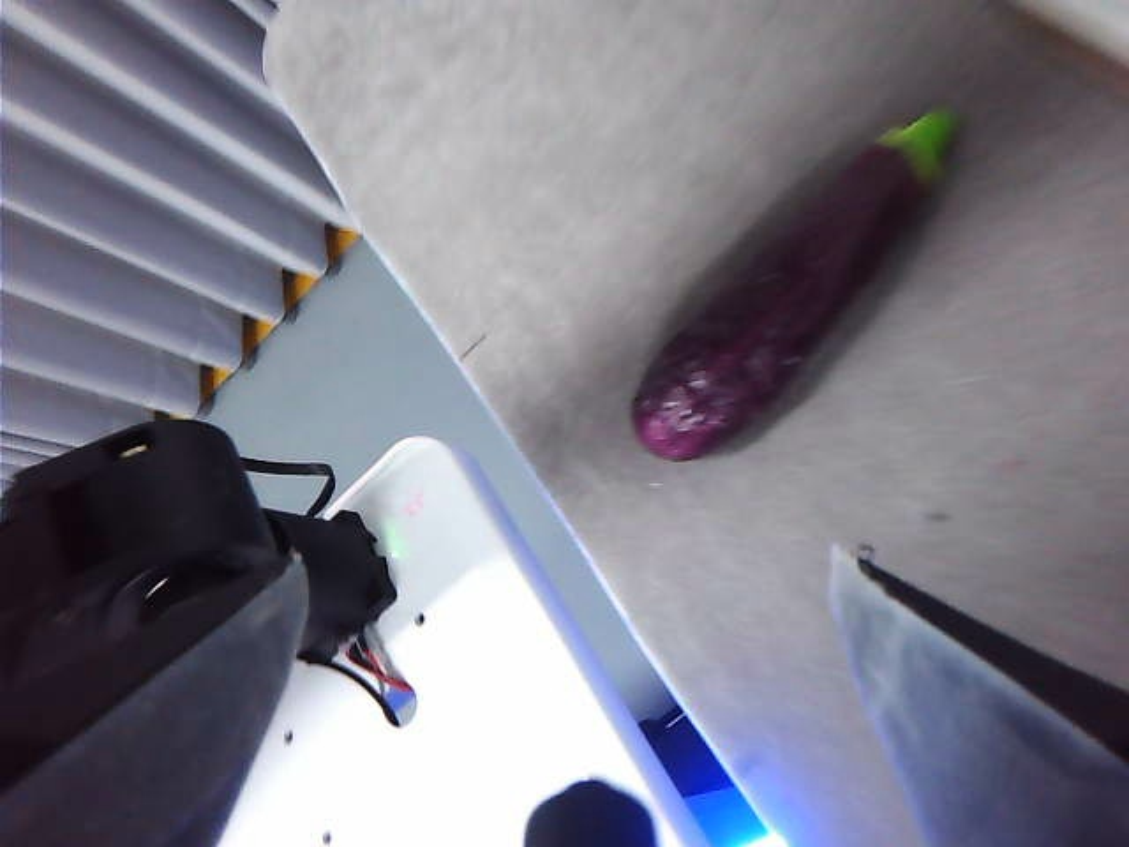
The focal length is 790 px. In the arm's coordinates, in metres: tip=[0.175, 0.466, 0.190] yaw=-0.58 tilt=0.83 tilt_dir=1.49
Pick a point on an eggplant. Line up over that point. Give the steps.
Eggplant: pixel (777, 292)
Spot straight below the gripper: (803, 641)
Error right in the image ≈ 0.007 m, ignoring height (the point only appears left of the landing spot because of the viewpoint)
Error up in the image ≈ 0.121 m
Image right, in the arm's axes = (cos(yaw), sin(yaw)) = (cos(-0.58), sin(-0.58)) = (0.836, -0.548)
Image up, in the arm's axes = (-sin(yaw), cos(yaw)) = (0.548, 0.836)
Move = error right × image right + error up × image up = 0.007 × (0.836, -0.548) + 0.121 × (0.548, 0.836) = (0.072, 0.097) m
New position = tip + move = (0.175, 0.466) + (0.072, 0.097) = (0.247, 0.563) m
Distance to move = √(0.072² + 0.097²) = 0.121 m
Lined up already (within 0.02 m)? 0.121 ≥ 0.02, so no
